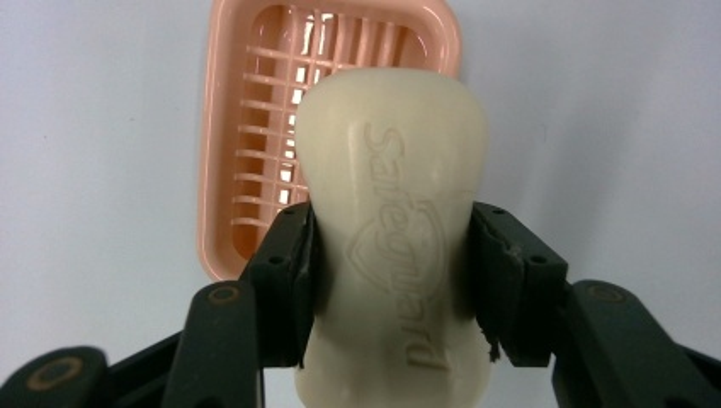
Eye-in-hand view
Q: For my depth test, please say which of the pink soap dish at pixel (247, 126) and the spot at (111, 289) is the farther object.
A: the spot at (111, 289)
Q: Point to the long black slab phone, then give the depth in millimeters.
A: I don't see a long black slab phone.
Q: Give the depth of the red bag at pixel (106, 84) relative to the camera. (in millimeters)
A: I can't see the red bag here.
